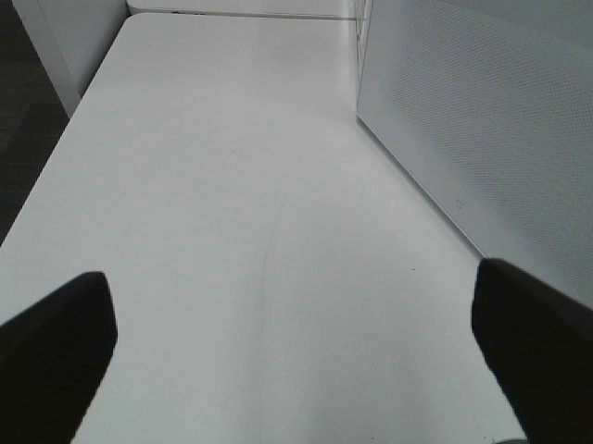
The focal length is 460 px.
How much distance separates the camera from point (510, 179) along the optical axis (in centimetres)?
34.5

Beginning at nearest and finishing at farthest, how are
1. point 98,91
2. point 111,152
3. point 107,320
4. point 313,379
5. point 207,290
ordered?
point 107,320, point 313,379, point 207,290, point 111,152, point 98,91

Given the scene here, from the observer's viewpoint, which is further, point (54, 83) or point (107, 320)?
point (54, 83)

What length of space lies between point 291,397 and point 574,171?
0.249 metres

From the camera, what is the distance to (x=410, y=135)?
0.450 m

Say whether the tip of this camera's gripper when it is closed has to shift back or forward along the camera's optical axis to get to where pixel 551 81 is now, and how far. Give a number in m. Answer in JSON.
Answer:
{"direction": "forward", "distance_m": 0.165}

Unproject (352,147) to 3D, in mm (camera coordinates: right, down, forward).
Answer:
(65, -61, 512)

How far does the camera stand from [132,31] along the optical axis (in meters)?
0.662

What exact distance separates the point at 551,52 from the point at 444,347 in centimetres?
22.8

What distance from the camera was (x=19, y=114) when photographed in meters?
1.672

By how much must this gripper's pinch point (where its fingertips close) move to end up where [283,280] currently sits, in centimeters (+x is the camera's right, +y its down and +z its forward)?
(-0.9, 3.8, 28.4)

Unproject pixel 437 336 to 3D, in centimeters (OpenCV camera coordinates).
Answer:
(11.6, 10.9, 37.4)

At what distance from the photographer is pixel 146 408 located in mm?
338

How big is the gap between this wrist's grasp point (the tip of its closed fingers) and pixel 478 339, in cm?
4.8

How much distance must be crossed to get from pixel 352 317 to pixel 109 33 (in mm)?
517

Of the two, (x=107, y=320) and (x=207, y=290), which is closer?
(x=107, y=320)

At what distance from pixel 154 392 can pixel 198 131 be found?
0.949ft

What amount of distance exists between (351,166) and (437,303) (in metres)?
0.172

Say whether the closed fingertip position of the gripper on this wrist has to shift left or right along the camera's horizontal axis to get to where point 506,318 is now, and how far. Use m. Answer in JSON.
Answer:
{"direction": "right", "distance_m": 0.049}

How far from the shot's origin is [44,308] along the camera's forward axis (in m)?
0.096

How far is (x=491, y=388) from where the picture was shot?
348 mm

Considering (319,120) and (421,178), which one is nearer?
(421,178)

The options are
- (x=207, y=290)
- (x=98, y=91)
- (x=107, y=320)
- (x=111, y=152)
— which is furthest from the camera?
(x=98, y=91)

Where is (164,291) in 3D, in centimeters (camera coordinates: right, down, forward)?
(-11.3, 7.8, 39.8)

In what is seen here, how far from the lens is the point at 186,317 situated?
0.383 m

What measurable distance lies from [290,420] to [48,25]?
0.455 metres

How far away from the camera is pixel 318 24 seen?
2.214ft
